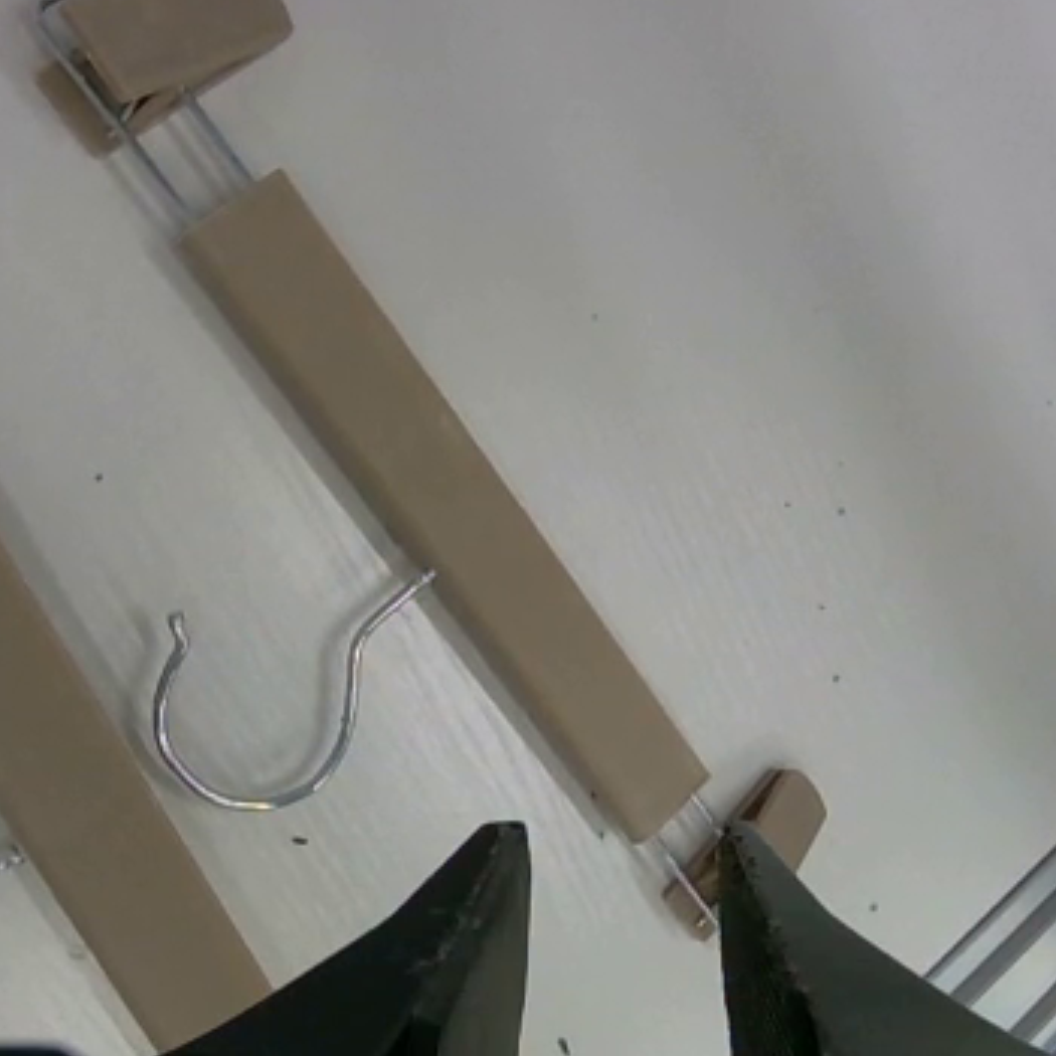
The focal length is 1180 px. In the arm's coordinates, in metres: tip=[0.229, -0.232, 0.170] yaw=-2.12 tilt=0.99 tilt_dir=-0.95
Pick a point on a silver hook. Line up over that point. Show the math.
Silver hook: pixel (312, 782)
Spot straight below the gripper: (297, 788)
Error right in the picture ≈ 0.004 m
Error up in the picture ≈ 0.001 m
Picture right, in the arm's axes = (cos(yaw), sin(yaw)) = (cos(-2.12), sin(-2.12)) = (-0.522, -0.853)
Picture up, in the arm's axes = (-sin(yaw), cos(yaw)) = (0.853, -0.522)
Move = error right × picture right + error up × picture up = 0.004 × (-0.522, -0.853) + 0.001 × (0.853, -0.522) = (-0.001, -0.004) m
Goal = tip + move = (0.229, -0.232) + (-0.001, -0.004) = (0.228, -0.236) m
Length of the move = √((-0.001)² + (-0.004)²) = 0.004 m
Lined up to begin with (within 0.02 m)? 0.004 < 0.02, so yes
